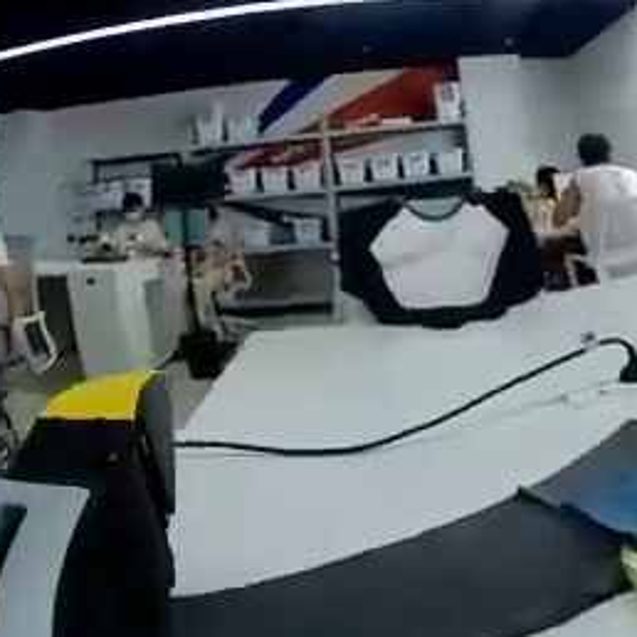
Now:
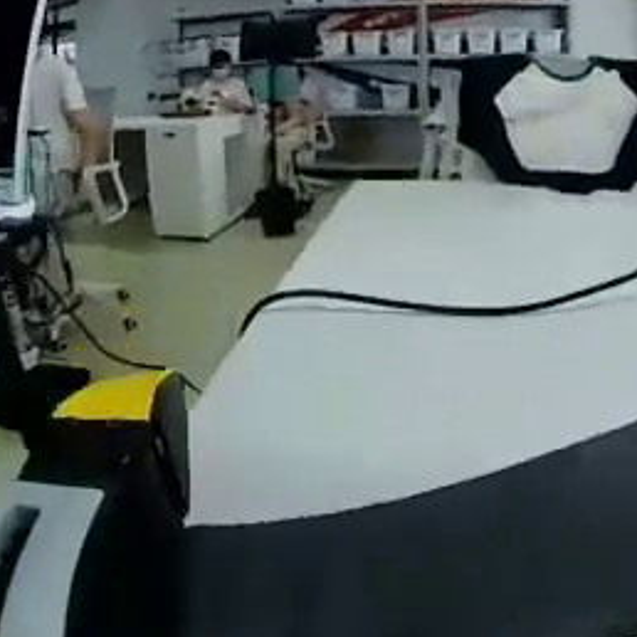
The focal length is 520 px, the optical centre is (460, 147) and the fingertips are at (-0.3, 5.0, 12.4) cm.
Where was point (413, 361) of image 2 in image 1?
[274, 491]
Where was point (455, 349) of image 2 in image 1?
[311, 481]
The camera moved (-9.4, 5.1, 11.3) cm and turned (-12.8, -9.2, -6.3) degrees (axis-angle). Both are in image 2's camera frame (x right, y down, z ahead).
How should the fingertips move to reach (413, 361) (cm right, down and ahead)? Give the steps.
In image 1: (274, 491)
Lens distortion: too large to triangulate
Estimated depth ~ 32.8 cm
Right of the camera ~ -3.1 cm
Down from the camera ~ 14.5 cm
From the fingertips = (right, down, depth) - fingertips = (-3.1, 14.5, 32.8) - (-0.3, 5.0, 12.4) = (-2.8, 9.5, 20.4) cm
Between the fingers? no
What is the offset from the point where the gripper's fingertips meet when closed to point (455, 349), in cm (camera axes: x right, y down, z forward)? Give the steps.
In image 1: (311, 481)
Lens distortion: too large to triangulate
Estimated depth ~ 34.6 cm
Right of the camera ~ -0.3 cm
Down from the camera ~ 14.2 cm
From the fingertips = (right, down, depth) - fingertips = (-0.3, 14.2, 34.6) - (-0.3, 5.0, 12.4) = (0.0, 9.2, 22.2) cm
Between the fingers? no
